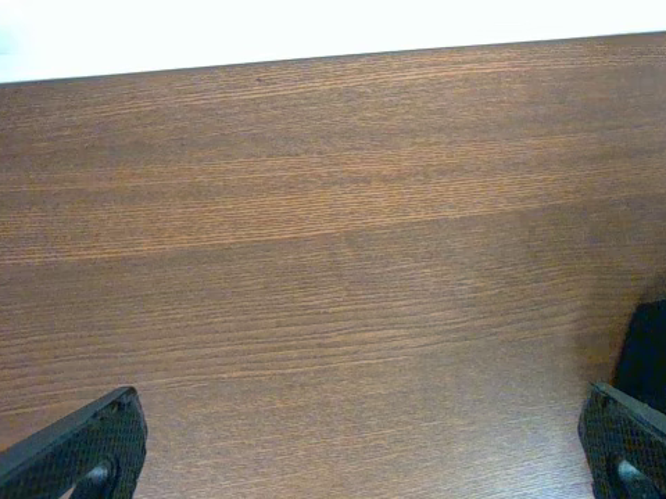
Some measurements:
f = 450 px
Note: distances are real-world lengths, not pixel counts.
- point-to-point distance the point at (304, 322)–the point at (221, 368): 7 centimeters
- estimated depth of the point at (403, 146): 37 centimeters
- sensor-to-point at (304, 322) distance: 35 centimeters
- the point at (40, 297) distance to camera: 35 centimeters
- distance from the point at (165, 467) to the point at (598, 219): 39 centimeters
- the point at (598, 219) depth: 36 centimeters
